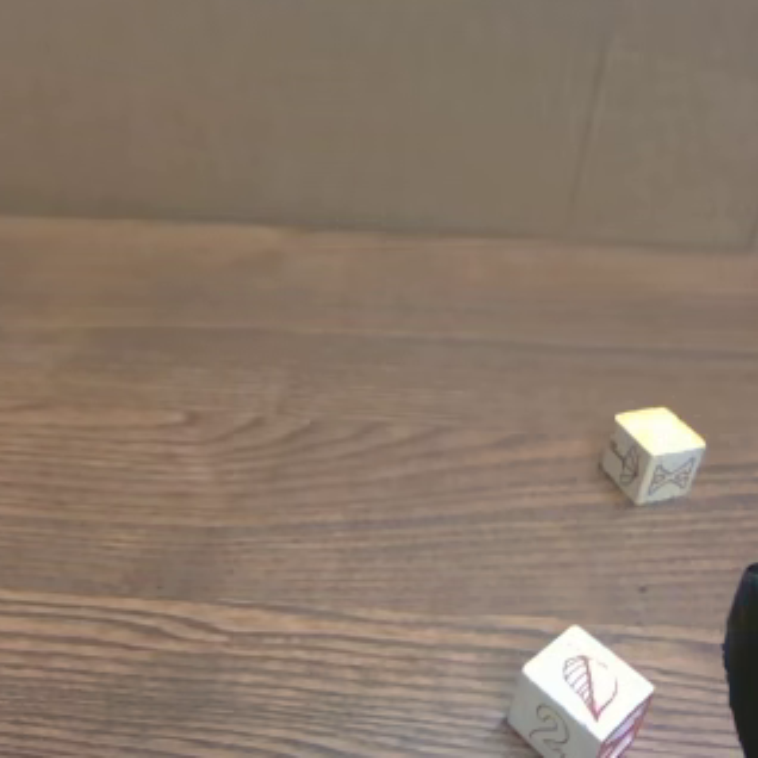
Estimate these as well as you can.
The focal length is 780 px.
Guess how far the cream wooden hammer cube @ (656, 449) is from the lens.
about 34.1 centimetres
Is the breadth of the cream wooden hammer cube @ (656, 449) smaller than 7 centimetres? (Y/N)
Y
